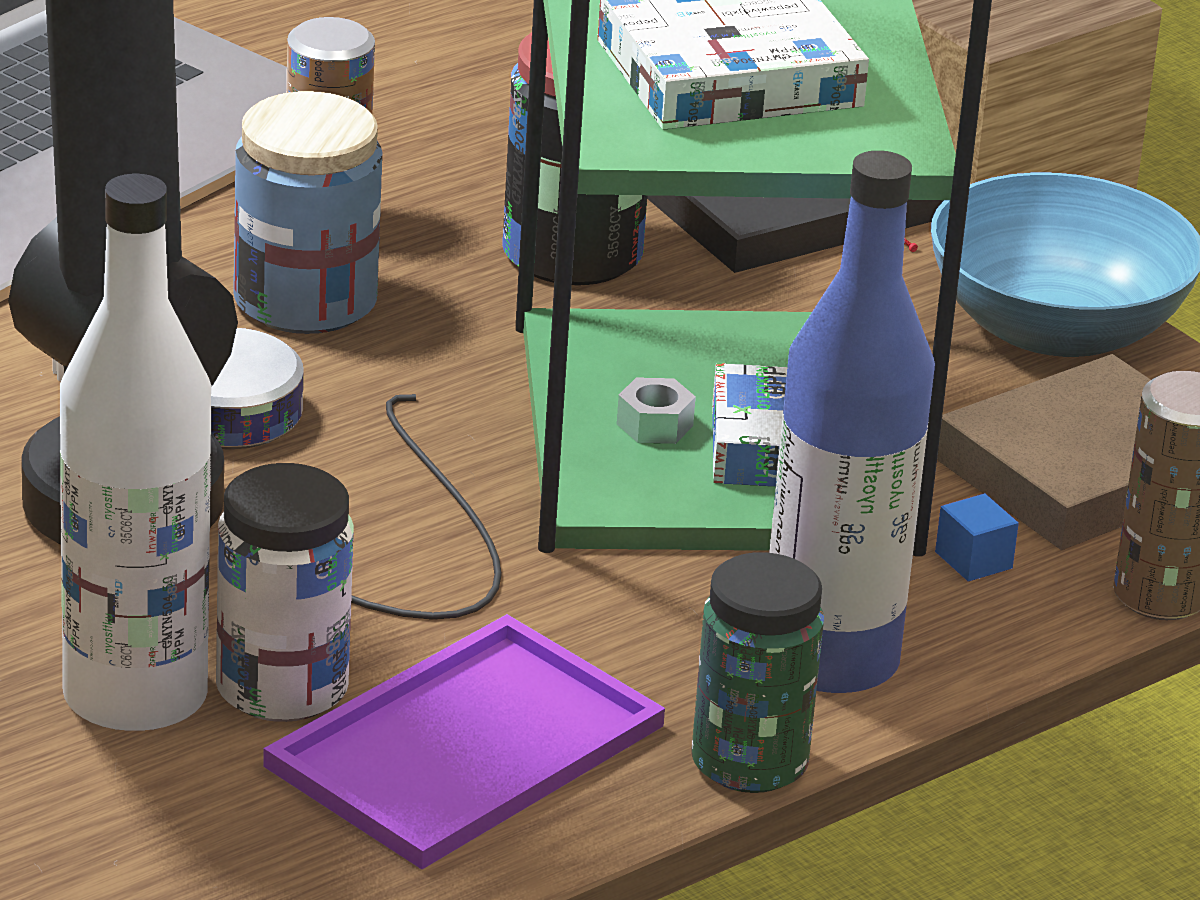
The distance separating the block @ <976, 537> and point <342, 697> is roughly 0.37 metres.
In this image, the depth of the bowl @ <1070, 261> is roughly 2.70 metres.
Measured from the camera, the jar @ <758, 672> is 2.19 metres away.
